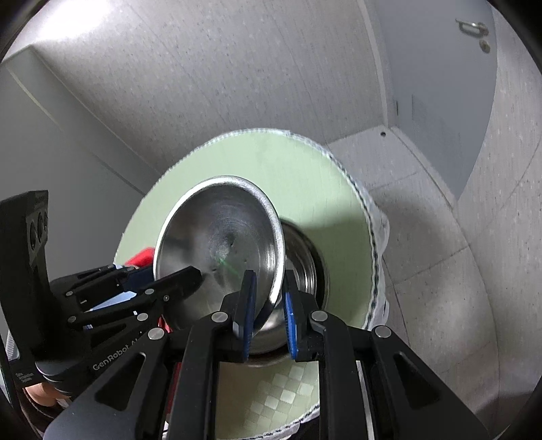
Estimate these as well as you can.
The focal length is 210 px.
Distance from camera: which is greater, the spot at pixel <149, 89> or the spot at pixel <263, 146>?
spot at pixel <149, 89>
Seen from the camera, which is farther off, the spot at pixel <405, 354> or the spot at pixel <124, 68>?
spot at pixel <124, 68>
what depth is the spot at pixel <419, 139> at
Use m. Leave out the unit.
1.103
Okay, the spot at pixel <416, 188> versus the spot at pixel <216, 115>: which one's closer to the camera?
spot at pixel <416, 188>
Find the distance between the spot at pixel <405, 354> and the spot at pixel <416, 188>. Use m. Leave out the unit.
1.331
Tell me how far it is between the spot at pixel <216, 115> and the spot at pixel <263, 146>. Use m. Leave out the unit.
1.075
